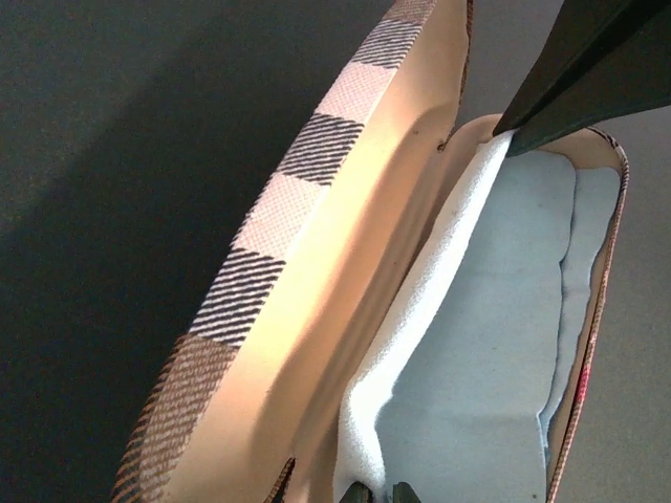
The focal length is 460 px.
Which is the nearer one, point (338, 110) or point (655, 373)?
point (338, 110)

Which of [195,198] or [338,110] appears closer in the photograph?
[338,110]

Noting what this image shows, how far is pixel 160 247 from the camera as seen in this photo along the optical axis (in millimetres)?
120

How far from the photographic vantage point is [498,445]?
0.106 m

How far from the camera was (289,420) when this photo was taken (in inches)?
4.50

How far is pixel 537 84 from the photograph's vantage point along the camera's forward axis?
0.379 feet

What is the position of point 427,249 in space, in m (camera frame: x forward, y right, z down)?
(0.130, 0.027, 0.000)

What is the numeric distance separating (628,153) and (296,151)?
221mm

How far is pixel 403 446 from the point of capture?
4.57 inches

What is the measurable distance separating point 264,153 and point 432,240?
0.055 metres

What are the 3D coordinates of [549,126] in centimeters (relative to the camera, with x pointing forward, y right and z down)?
(11.7, 5.8, -3.4)

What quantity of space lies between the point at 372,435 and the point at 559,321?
0.194ft

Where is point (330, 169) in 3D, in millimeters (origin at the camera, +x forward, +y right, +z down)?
(85, -1, -15)

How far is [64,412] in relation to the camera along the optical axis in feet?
0.344

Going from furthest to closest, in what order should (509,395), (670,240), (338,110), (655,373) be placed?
(670,240) → (655,373) → (509,395) → (338,110)

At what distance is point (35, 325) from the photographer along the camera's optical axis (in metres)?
0.105

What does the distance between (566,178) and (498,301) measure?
0.052 m

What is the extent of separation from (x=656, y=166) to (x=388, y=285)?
211mm

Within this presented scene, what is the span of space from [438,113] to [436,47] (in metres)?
0.029

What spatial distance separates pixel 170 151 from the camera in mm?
124

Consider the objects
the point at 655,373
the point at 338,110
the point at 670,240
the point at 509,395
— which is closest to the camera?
the point at 338,110

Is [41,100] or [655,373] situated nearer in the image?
[41,100]

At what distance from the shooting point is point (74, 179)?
114 millimetres
